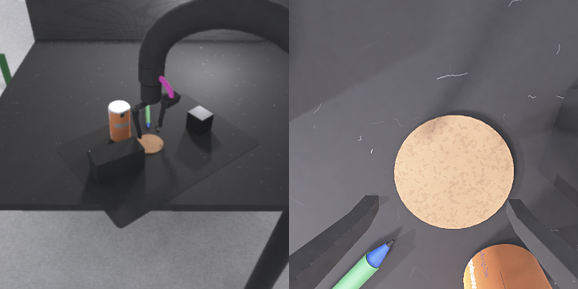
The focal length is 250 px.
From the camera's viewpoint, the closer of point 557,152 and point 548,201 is point 557,152.
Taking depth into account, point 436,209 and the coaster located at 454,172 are 34 millimetres apart.
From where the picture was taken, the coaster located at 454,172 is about 192 millimetres away.
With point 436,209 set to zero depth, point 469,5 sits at -31 millimetres.
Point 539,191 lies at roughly 196 millimetres from the camera.
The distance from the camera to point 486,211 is 198 millimetres.
